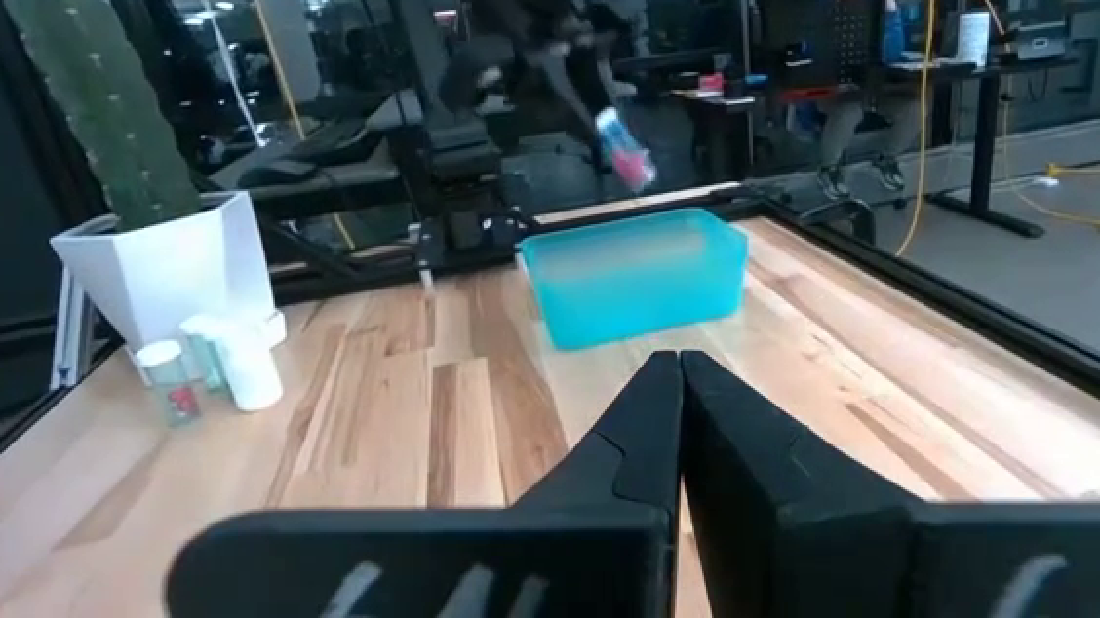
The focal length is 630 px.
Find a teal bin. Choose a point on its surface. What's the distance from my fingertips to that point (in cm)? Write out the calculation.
Where the fingertips would meet: pixel (686, 374), depth ≈ 10.9 cm
Teal bin: pixel (636, 275), depth ≈ 50.6 cm
Ahead = object depth - fingertip depth = 50.6 - 10.9 = 39.7 cm
Right of the fingertips ≈ -0.1 cm
Down from the fingertips ≈ -1.2 cm
Total distance = √(ahead² + right² + down²) = √(39.7² + (-0.1)² + (-1.2)²) = 39.7 cm
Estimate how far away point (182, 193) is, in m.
0.53
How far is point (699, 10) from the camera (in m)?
3.55
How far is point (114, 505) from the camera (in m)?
0.38
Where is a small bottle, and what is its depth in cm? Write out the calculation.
Position in the image: (158, 357)
Edges: (154, 344), (191, 419)
Size in the image = √((191 - 154)² + (419 - 344)²) = 84 px
True size ≈ 6.2 cm
Depth = focal length × true size / size in the image = 630 × 6.2 / 84 = 46.5 cm
